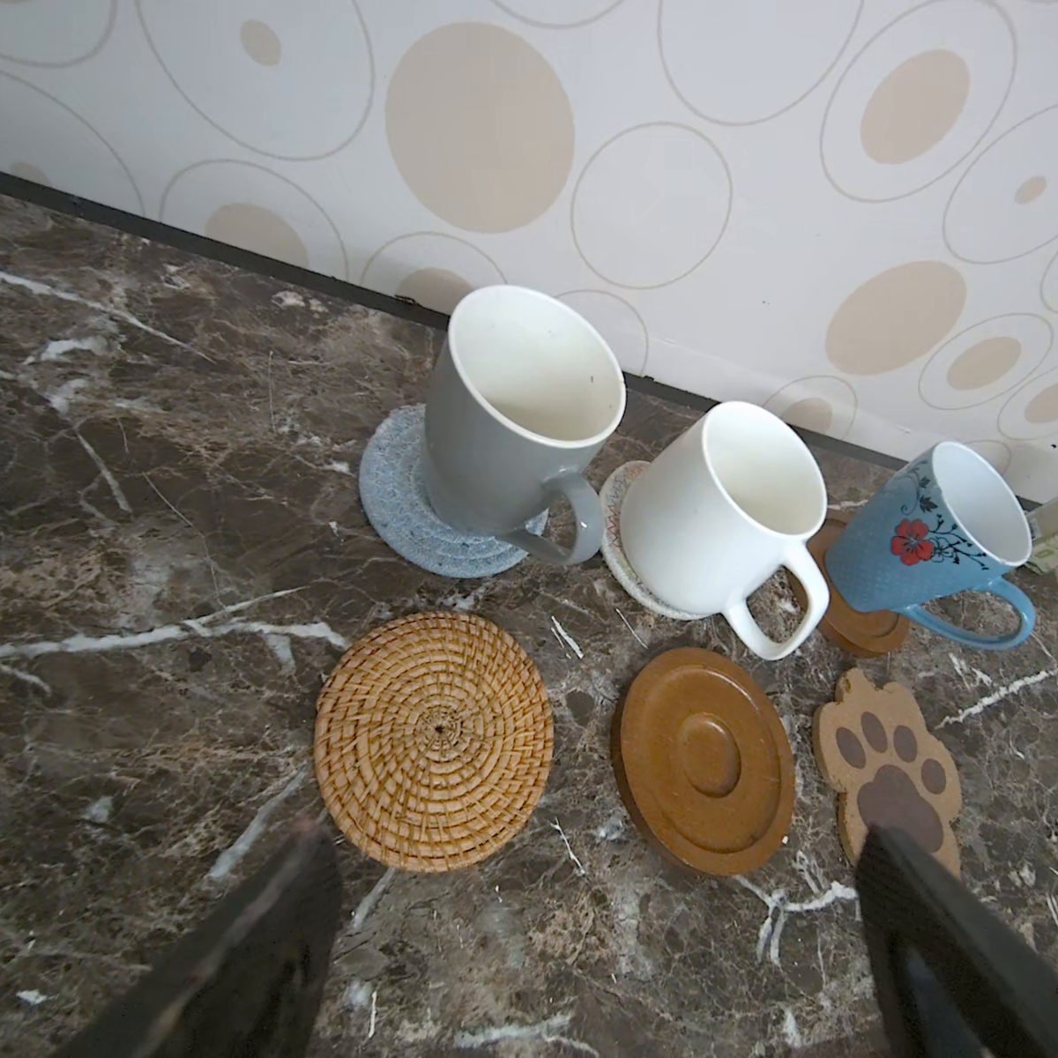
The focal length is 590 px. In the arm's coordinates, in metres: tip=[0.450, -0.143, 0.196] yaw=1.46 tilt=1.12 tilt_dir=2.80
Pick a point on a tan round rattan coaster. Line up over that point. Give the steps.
Tan round rattan coaster: at (434, 737)
Going straight down, the gripper lands at: (393, 931)
Offset right in the image ≈ 0.004 m
Offset up in the image ≈ 0.068 m
Image right, in the arm's axes = (cos(yaw), sin(yaw)) = (cos(1.46), sin(1.46)) = (0.111, 0.994)
Image up, in the arm's axes = (-sin(yaw), cos(yaw)) = (-0.994, 0.111)
Move = offset right × image right + offset up × image up = 0.004 × (0.111, 0.994) + 0.068 × (-0.994, 0.111) = (-0.067, 0.012) m
New position = tip + move = (0.450, -0.143) + (-0.067, 0.012) = (0.383, -0.131) m
Length of the move = √((-0.067)² + 0.012²) = 0.068 m
Lined up before moving (within 0.02 m)? 0.068 ≥ 0.02, so no
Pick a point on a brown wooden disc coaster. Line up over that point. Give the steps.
Brown wooden disc coaster: at (705, 756)
Going straight down, the gripper lands at: (393, 931)
Offset right in the image ≈ 0.148 m
Offset up in the image ≈ 0.075 m
Image right, in the arm's axes = (cos(yaw), sin(yaw)) = (cos(1.46), sin(1.46)) = (0.111, 0.994)
Image up, in the arm's axes = (-sin(yaw), cos(yaw)) = (-0.994, 0.111)
Move = offset right × image right + offset up × image up = 0.148 × (0.111, 0.994) + 0.075 × (-0.994, 0.111) = (-0.058, 0.155) m
New position = tip + move = (0.450, -0.143) + (-0.058, 0.155) = (0.392, 0.012) m
Length of the move = √((-0.058)² + 0.155²) = 0.165 m
Lined up before moving (within 0.02 m)? 0.165 ≥ 0.02, so no
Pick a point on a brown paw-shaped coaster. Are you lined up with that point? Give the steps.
Brown paw-shaped coaster: at (892, 765)
Going straight down, the gripper lands at: (393, 931)
Offset right in the image ≈ 0.287 m
Offset up in the image ≈ 0.084 m
Image right, in the arm's axes = (cos(yaw), sin(yaw)) = (cos(1.46), sin(1.46)) = (0.111, 0.994)
Image up, in the arm's axes = (-sin(yaw), cos(yaw)) = (-0.994, 0.111)
Move = offset right × image right + offset up × image up = 0.287 × (0.111, 0.994) + 0.084 × (-0.994, 0.111) = (-0.052, 0.295) m
New position = tip + move = (0.450, -0.143) + (-0.052, 0.295) = (0.398, 0.152) m
Length of the move = √((-0.052)² + 0.295²) = 0.300 m
Lined up (within 0.02 m)? 0.300 ≥ 0.02, so no
